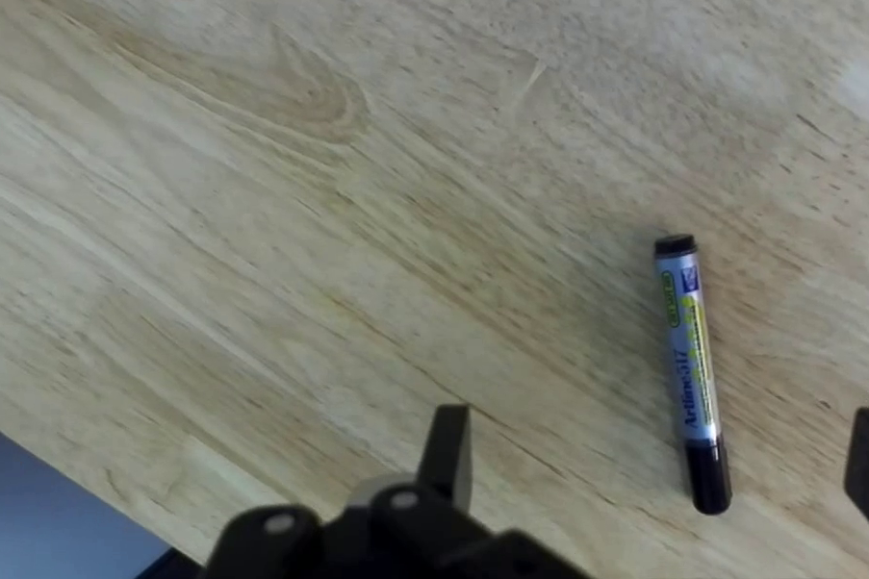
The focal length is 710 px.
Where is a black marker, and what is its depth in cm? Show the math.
Location: (694, 371)
Opposite edges: (673, 236), (712, 514)
Apparent span = sqrt((712 - 673)**2 + (514 - 236)**2) = 281 px
True span ~ 12.7 cm
Depth = focal length * true span / apparent span = 710 * 12.7 / 281 = 32.1 cm
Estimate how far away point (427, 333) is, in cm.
33.6
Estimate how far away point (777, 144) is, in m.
0.289
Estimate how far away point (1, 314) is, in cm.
37.6
